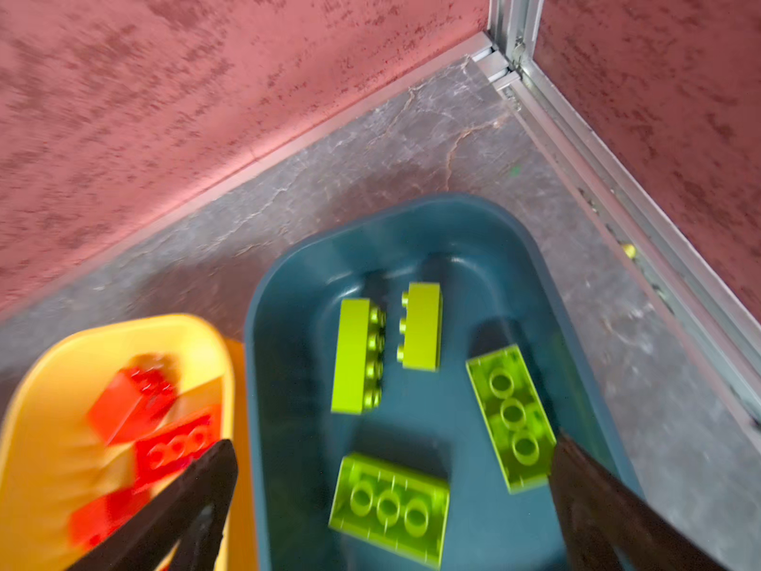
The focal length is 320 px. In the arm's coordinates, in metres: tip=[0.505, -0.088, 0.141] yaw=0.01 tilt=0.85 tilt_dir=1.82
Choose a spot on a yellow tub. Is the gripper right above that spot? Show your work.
Yellow tub: pixel (35, 396)
Going straight down, the gripper lands at: (433, 430)
Error right in the image ≈ -0.255 m
Error up in the image ≈ 0.022 m
Image right, in the arm's axes = (cos(yaw), sin(yaw)) = (cos(0.01), sin(0.01)) = (1.000, 0.010)
Image up, in the arm's axes = (-sin(yaw), cos(yaw)) = (-0.010, 1.000)
Move = error right · image right + error up · image up = -0.255 · (1.000, 0.010) + 0.022 · (-0.010, 1.000) = (-0.255, 0.019) m
Goal = tip + move = (0.505, -0.088) + (-0.255, 0.019) = (0.250, -0.069) m
Distance to move = √((-0.255)² + 0.019²) = 0.256 m
Lined up (within 0.02 m)? 0.256 ≥ 0.02, so no
